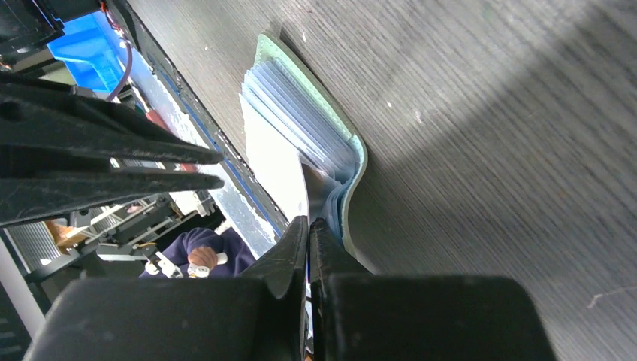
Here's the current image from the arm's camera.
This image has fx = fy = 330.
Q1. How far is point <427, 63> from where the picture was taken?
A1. Point <427, 63> sits about 84 mm away.

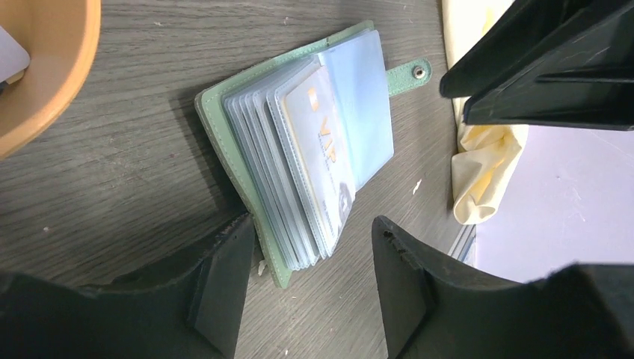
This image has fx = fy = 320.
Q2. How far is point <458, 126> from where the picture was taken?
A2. Point <458, 126> sits about 464 mm away.

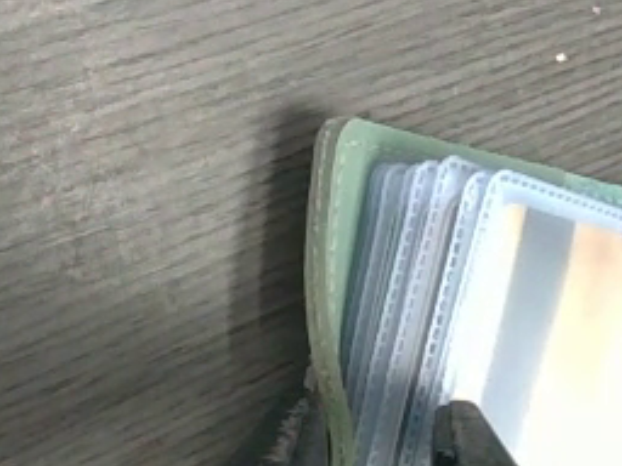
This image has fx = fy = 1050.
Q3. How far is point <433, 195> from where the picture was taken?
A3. Point <433, 195> sits about 149 mm away.

